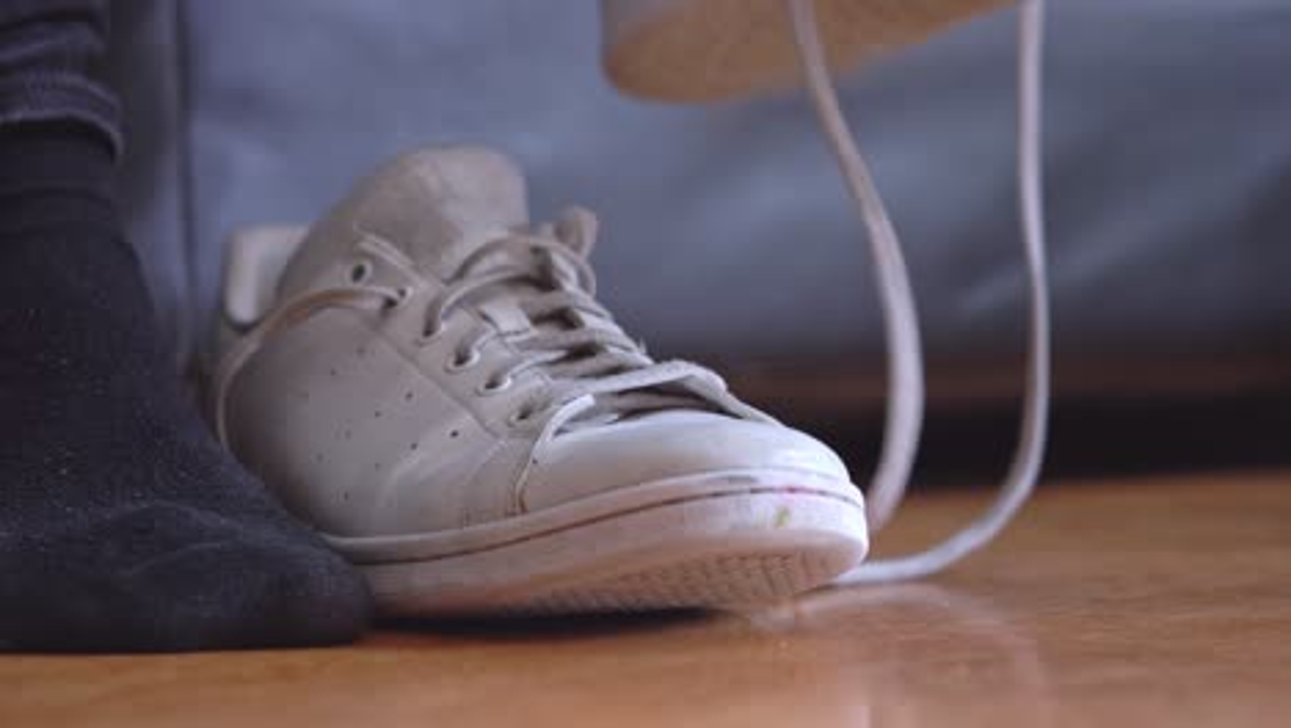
| point-to-point distance the white sneaker at pixel [503, 415]–the sneaker rubber sole at pixel [627, 550] | 81 mm |
